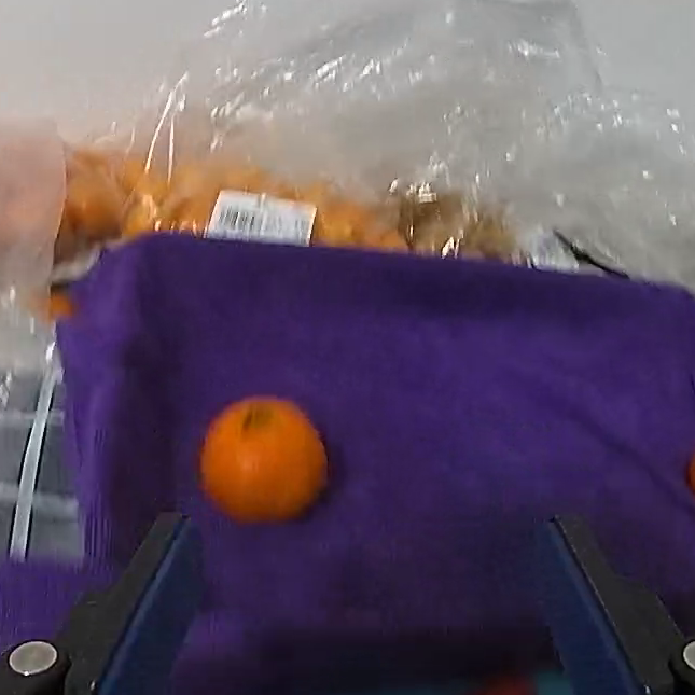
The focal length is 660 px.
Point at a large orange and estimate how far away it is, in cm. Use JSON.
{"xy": [263, 453], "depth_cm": 21.2}
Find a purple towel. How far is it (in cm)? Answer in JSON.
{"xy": [473, 399], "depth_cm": 31.0}
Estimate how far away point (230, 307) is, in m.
0.310
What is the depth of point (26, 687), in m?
0.063
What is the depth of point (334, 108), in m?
0.391
